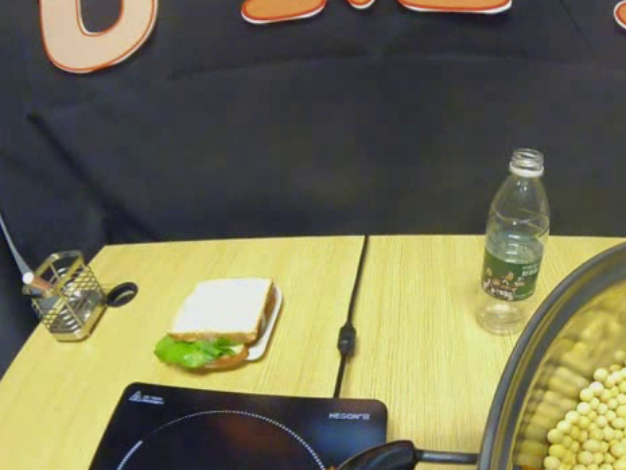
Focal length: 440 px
<question>quick q: the spot at pixel (411, 344) under 700 millimetres from the cam? (yes/no)</question>
<answer>yes</answer>
<question>The spot at pixel (90, 65) — depth in mm? A rough figure will do.</question>
<answer>502</answer>
<question>Report the point-to-point distance between the spot at pixel (198, 279) and the spot at pixel (90, 65). Report lengths in mm. A rough figure will do.</question>
<answer>377</answer>
<question>Say the depth of the spot at pixel (357, 298). Report lengths in mm. A rough figure will do.</question>
<answer>440</answer>
<question>camera distance: the spot at pixel (202, 230) less than the spot at pixel (198, 279)? (yes/no)</question>
<answer>no</answer>
<question>Measured from the camera, is the spot at pixel (97, 307) farther than the spot at pixel (623, 317)? (yes/no)</question>
<answer>yes</answer>
